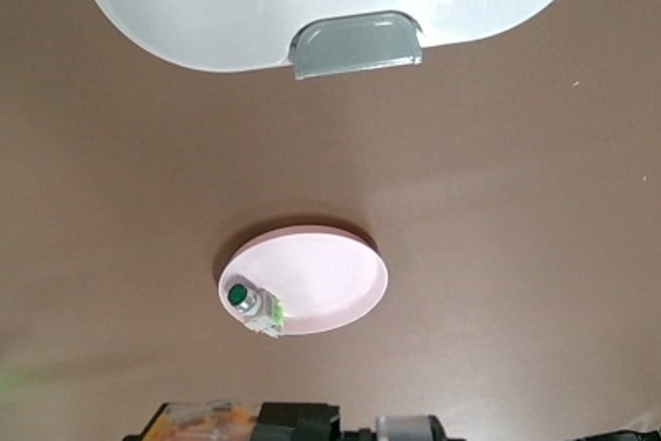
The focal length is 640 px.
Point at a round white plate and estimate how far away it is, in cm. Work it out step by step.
Position in the image: (323, 272)
Edge pixels: (219, 280), (386, 280)
Span in the image = 386 - 219 = 167 px
Actual span ≈ 18.2 cm
Distance = focal length · actual span / span in the image = 640 · 18.2 / 167 = 69.7 cm
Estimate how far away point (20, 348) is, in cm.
76.0
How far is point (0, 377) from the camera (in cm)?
80.4
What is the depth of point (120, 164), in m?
0.56
